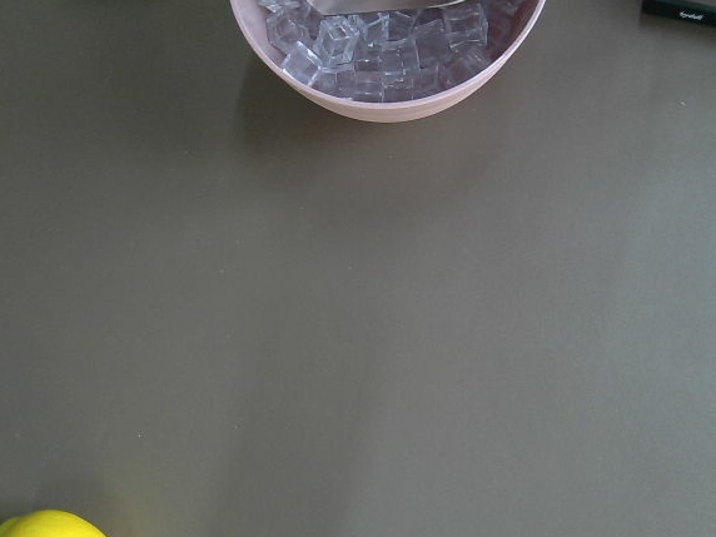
Prompt: Let me know the depth of pixel 601,467. Give it in meters. Tell me briefly.
Response: 0.380 m from the camera.

Prompt: What depth does the camera see pixel 431,218 at? Give it in meters. Tell me briefly.
Response: It's roughly 0.416 m from the lens.

Prompt: What's the z-distance of pixel 187,289 from the camera? Give it in meters. Tell me briefly.
Response: It's roughly 0.427 m from the lens.

Prompt: What's the depth of pixel 382,384 in this frame? Give it in meters. Tell me briefly.
Response: 0.403 m from the camera.

Prompt: i need the depth for pixel 142,369
Give it in meters. Tell me briefly.
Response: About 0.422 m from the camera.

